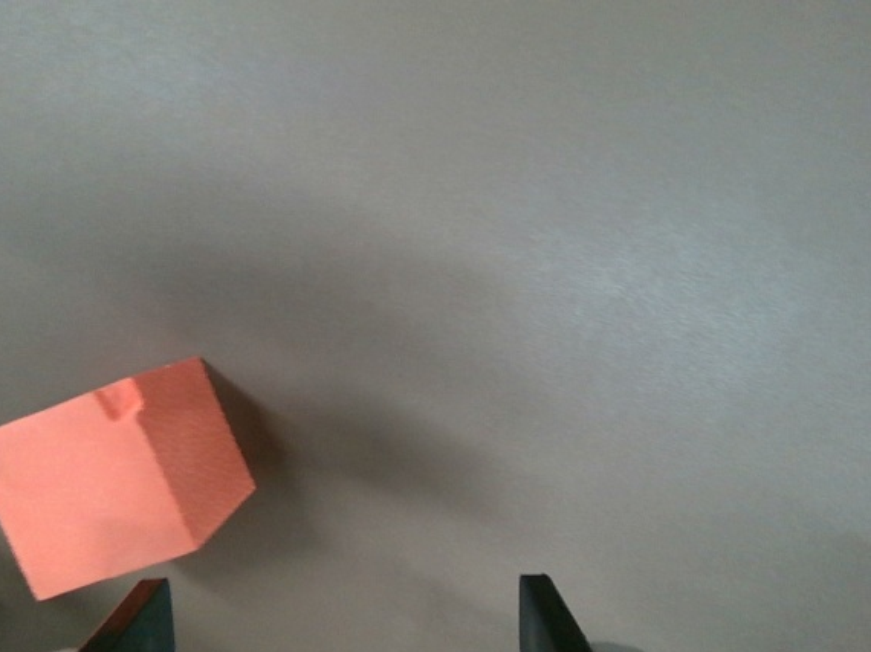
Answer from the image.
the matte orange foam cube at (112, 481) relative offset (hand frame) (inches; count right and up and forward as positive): -3.0, +0.8, +1.1
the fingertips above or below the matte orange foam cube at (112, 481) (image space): below
